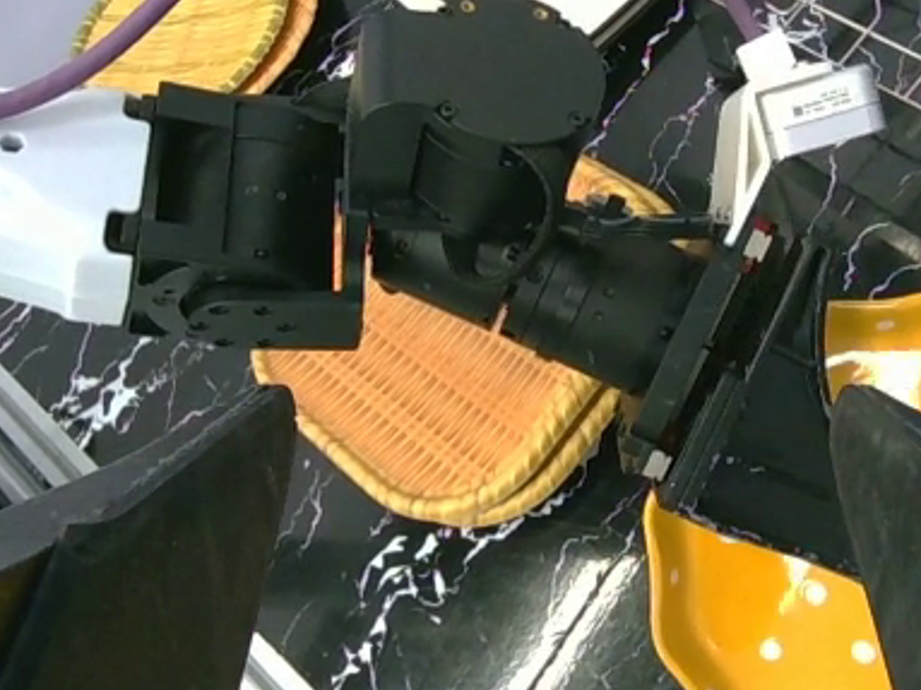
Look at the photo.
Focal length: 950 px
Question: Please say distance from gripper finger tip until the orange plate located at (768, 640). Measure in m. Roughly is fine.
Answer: Approximately 0.27 metres.

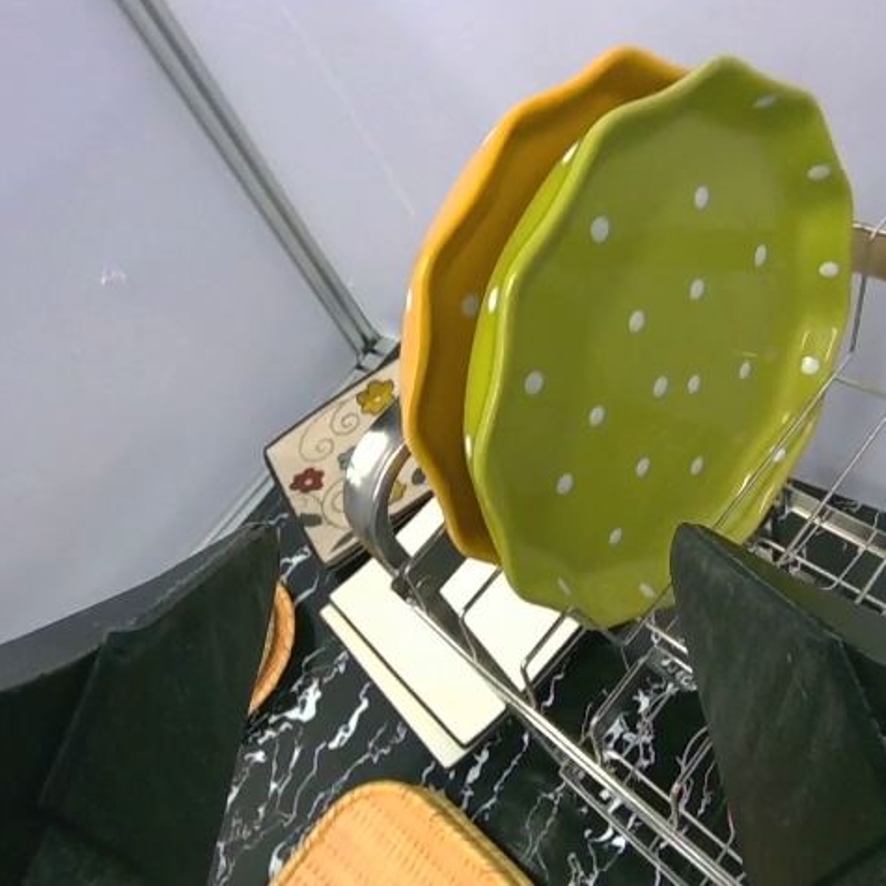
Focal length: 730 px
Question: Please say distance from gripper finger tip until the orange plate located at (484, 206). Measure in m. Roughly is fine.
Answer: Approximately 0.11 metres.

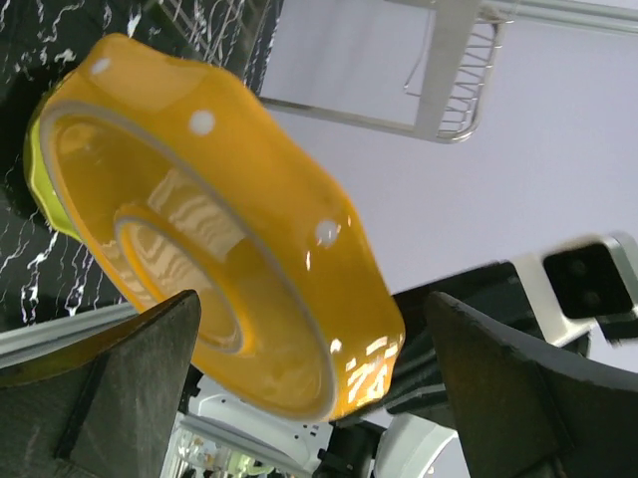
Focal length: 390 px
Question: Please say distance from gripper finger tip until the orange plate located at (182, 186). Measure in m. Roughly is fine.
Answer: Approximately 0.06 metres.

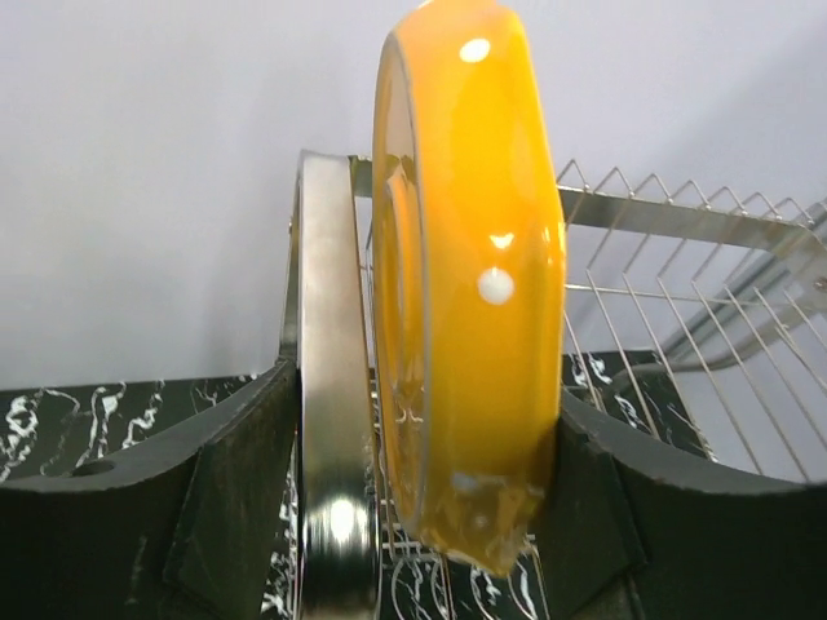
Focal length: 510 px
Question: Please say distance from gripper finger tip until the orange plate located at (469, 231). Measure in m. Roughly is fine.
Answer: Approximately 0.06 metres.

